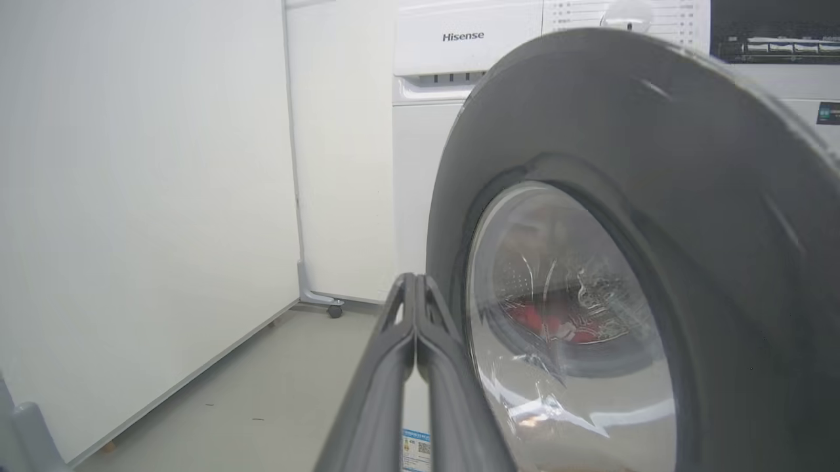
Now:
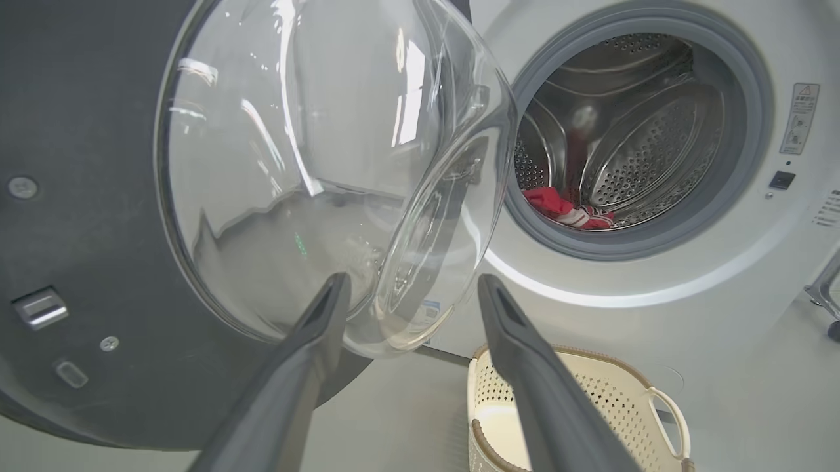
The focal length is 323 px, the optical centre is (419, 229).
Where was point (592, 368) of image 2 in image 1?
out of view
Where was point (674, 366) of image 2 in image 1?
out of view
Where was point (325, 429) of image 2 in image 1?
out of view
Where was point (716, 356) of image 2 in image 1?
out of view
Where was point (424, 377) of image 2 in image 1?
out of view
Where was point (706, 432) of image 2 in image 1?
out of view
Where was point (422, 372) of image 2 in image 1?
out of view
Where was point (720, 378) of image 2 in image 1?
out of view
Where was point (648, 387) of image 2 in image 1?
out of view
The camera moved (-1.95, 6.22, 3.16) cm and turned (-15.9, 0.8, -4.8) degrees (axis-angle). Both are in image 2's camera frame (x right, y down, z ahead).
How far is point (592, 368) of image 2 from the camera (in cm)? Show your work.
Same point in image 1: out of view, so can't triangulate
Depth ≈ 49.3 cm
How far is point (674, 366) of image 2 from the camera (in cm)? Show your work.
Same point in image 1: out of view, so can't triangulate
Depth ≈ 47.8 cm
